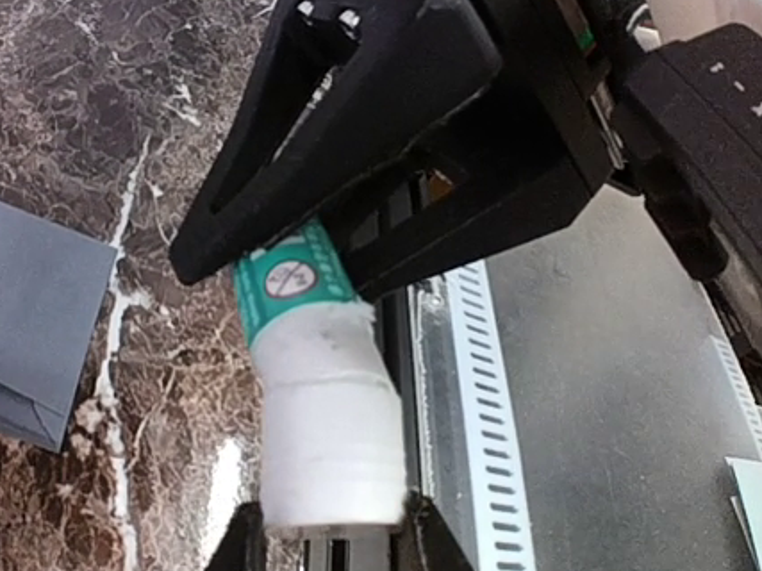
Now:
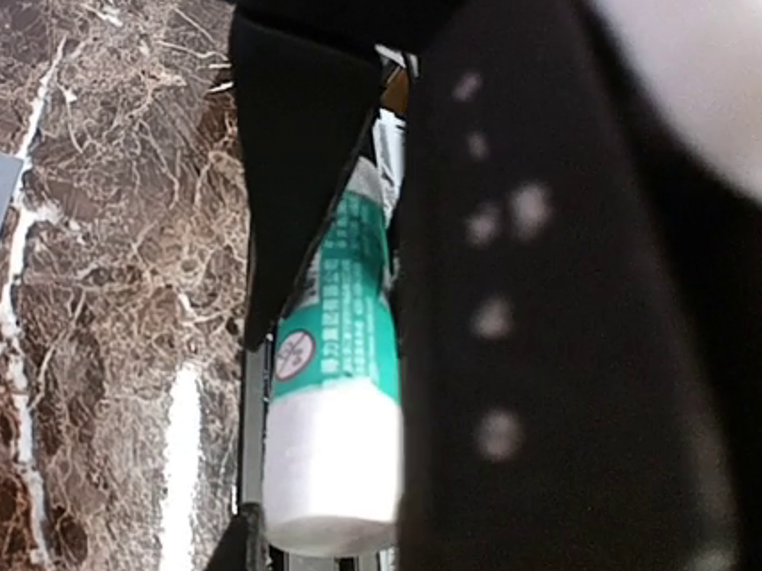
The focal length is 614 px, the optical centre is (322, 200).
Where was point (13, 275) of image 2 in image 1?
[111, 353]
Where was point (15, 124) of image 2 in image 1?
[108, 215]
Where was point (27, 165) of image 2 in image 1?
[121, 253]
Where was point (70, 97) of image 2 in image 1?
[157, 192]
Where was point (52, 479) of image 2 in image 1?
[145, 532]
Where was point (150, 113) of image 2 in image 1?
hidden
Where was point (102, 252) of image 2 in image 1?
[189, 336]
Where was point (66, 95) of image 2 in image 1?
[153, 190]
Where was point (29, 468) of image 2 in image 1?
[124, 522]
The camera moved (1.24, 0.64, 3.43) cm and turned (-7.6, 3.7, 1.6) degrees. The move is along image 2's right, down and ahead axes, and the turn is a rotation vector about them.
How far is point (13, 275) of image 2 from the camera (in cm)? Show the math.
Match in image 1: (111, 353)
Lens distortion: too large to triangulate
Depth ≈ 21.1 cm
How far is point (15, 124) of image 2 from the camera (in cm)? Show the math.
Match in image 1: (108, 215)
Lens distortion: too large to triangulate
Depth ≈ 25.4 cm
